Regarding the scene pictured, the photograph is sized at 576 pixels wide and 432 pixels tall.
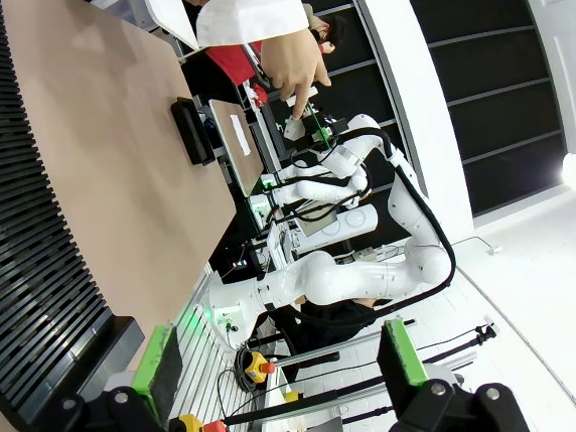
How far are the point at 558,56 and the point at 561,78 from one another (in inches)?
13.24

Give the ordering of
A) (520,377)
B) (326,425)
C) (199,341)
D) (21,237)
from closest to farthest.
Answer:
1. (21,237)
2. (199,341)
3. (326,425)
4. (520,377)

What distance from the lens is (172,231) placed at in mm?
651

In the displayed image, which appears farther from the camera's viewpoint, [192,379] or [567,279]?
[567,279]

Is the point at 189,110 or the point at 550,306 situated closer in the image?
the point at 189,110

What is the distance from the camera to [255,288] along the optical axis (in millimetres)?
1061

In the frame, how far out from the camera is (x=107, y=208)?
45.6 centimetres

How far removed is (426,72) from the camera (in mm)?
4255

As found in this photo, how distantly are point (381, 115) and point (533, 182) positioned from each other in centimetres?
275.8

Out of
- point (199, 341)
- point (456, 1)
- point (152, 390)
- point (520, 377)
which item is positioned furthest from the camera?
point (456, 1)

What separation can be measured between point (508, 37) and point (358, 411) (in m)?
5.20

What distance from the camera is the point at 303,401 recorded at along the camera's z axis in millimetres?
737

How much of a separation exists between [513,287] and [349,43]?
3.61m

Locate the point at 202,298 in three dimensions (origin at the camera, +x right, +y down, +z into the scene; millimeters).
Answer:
(-248, 240, 1029)

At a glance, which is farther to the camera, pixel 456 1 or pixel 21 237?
pixel 456 1

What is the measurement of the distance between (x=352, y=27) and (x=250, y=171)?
3.17 meters

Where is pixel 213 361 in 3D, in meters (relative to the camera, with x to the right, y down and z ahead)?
(-0.205, 0.401, 0.945)

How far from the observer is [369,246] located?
5358 millimetres

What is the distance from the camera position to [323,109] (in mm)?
4736

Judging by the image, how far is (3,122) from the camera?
0.27 metres

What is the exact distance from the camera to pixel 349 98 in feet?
15.36

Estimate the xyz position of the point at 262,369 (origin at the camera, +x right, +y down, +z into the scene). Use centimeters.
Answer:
(-8.1, 48.9, 109.7)

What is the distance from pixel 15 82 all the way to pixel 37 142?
7.8 cm
